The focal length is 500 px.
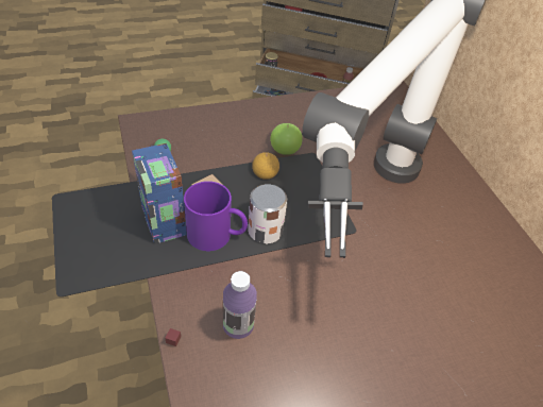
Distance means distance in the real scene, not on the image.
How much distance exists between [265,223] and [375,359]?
329 mm

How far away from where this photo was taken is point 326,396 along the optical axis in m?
0.84

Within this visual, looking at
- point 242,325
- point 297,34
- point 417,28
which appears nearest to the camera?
point 242,325

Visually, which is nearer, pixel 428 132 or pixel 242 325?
pixel 242 325

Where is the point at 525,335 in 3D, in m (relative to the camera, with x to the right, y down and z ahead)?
(0.489, 0.254, 0.943)

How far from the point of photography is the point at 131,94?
2711 millimetres

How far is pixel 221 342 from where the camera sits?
0.89 metres

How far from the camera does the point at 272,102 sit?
1377 mm

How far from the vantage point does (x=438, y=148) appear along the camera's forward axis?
1.30 metres

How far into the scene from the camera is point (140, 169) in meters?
0.92

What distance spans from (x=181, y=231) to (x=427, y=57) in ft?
2.05

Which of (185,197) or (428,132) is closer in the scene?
(185,197)

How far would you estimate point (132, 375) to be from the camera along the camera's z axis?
1686mm

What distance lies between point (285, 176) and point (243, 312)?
0.43 m

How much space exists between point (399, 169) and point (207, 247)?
1.624 ft

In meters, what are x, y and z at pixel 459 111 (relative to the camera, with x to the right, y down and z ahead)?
(0.486, -0.239, 1.273)

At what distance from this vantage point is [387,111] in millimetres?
1391
